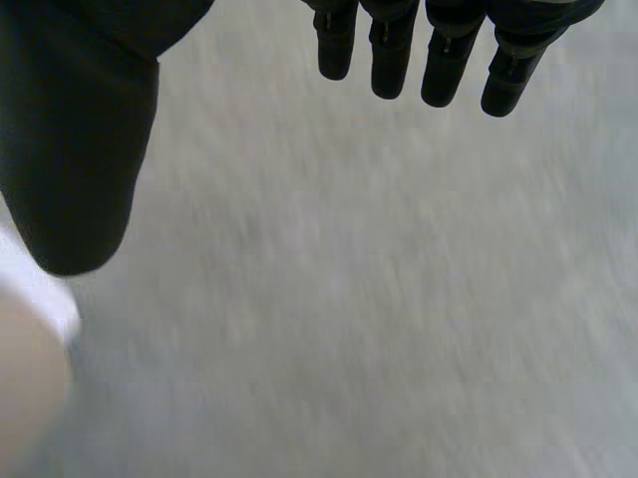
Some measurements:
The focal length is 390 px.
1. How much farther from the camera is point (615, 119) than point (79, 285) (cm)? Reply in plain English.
12 centimetres behind.
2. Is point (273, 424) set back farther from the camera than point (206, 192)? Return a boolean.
true
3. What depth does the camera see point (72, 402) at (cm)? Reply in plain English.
I'd say 62 centimetres.
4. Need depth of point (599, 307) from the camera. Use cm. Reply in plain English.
Point (599, 307) sits about 78 centimetres away.
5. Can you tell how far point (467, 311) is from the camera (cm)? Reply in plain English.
72 centimetres.
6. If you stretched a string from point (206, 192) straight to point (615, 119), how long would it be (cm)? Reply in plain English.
approx 72 centimetres
